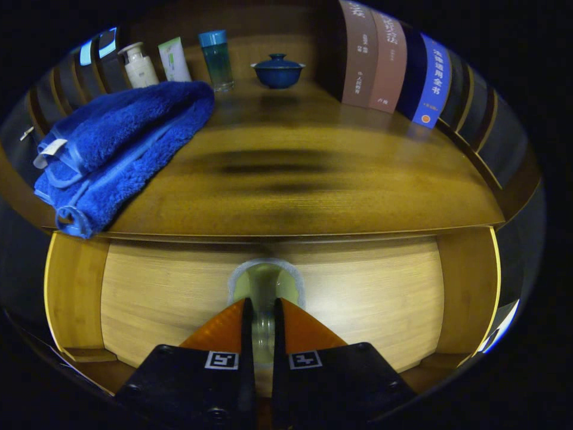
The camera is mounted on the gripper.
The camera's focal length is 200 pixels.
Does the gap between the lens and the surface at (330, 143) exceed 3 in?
Yes
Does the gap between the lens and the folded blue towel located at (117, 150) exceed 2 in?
Yes
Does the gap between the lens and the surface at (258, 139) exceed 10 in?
No
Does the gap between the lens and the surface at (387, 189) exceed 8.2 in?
No
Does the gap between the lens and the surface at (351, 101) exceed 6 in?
Yes
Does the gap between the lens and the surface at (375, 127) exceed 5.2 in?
Yes
